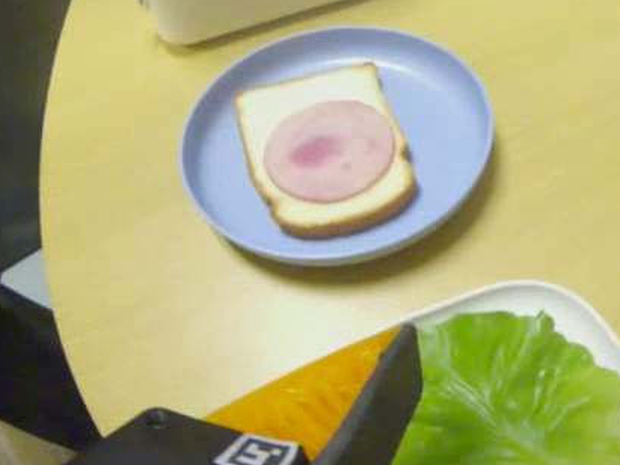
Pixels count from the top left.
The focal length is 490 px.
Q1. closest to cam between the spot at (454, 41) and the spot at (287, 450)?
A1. spot at (287, 450)

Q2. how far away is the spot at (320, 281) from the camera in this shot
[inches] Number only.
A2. 11.3

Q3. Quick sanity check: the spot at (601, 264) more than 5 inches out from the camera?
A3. Yes.

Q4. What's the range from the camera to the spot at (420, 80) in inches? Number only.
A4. 13.3

